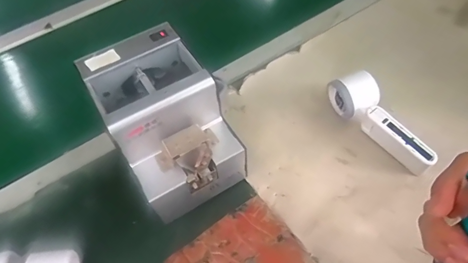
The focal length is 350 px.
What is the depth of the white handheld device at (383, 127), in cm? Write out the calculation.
Edges: (339, 78), (419, 174)
Actual size ≈ 17.0 cm
Size in the image = √((419 − 339)² + (174 − 78)²) = 125 px
Distance = focal length × actual size ÷ size in the image = 350 × 17.0 ÷ 125 = 47.6 cm
